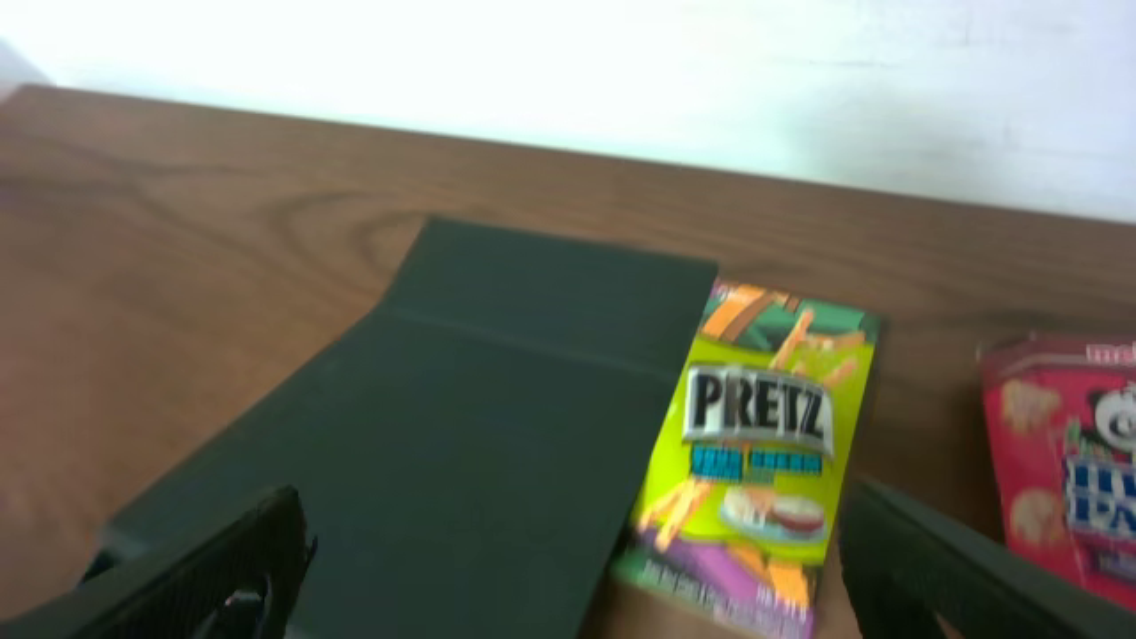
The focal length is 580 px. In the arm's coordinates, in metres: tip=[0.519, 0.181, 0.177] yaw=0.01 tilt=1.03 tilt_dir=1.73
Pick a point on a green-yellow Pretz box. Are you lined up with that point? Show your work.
Green-yellow Pretz box: at (755, 442)
Going straight down, the gripper lands at: (665, 629)
Offset right in the picture ~ 0.047 m
Offset up in the picture ~ 0.069 m
Picture right, in the arm's axes = (cos(yaw), sin(yaw)) = (cos(0.01), sin(0.01)) = (1.000, 0.010)
Picture up, in the arm's axes = (-sin(yaw), cos(yaw)) = (-0.010, 1.000)
Move = offset right * picture right + offset up * picture up = 0.047 * (1.000, 0.010) + 0.069 * (-0.010, 1.000) = (0.046, 0.069) m
Target = tip + move = (0.519, 0.181) + (0.046, 0.069) = (0.565, 0.250) m
Length of the move = sqrt(0.046**2 + 0.069**2) = 0.083 m
Lined up (within 0.02 m)? 0.083 >= 0.02, so no
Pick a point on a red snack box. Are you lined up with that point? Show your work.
Red snack box: at (1074, 464)
Going straight down, the gripper lands at: (665, 629)
Offset right in the picture ~ 0.153 m
Offset up in the picture ~ 0.047 m
Picture right, in the arm's axes = (cos(yaw), sin(yaw)) = (cos(0.01), sin(0.01)) = (1.000, 0.010)
Picture up, in the arm's axes = (-sin(yaw), cos(yaw)) = (-0.010, 1.000)
Move = offset right * picture right + offset up * picture up = 0.153 * (1.000, 0.010) + 0.047 * (-0.010, 1.000) = (0.153, 0.049) m
Target = tip + move = (0.519, 0.181) + (0.153, 0.049) = (0.672, 0.230) m
Length of the move = sqrt(0.153**2 + 0.049**2) = 0.161 m
Lined up (within 0.02 m)? 0.161 >= 0.02, so no
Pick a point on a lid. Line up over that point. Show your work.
Lid: at (480, 409)
Going straight down, the gripper lands at: (665, 629)
Offset right in the picture ~ -0.081 m
Offset up in the picture ~ 0.097 m
Picture right, in the arm's axes = (cos(yaw), sin(yaw)) = (cos(0.01), sin(0.01)) = (1.000, 0.010)
Picture up, in the arm's axes = (-sin(yaw), cos(yaw)) = (-0.010, 1.000)
Move = offset right * picture right + offset up * picture up = -0.081 * (1.000, 0.010) + 0.097 * (-0.010, 1.000) = (-0.082, 0.096) m
Target = tip + move = (0.519, 0.181) + (-0.082, 0.096) = (0.437, 0.277) m
Length of the move = sqrt((-0.082)**2 + 0.096**2) = 0.126 m
Lined up to begin with (within 0.02 m)? 0.126 >= 0.02, so no
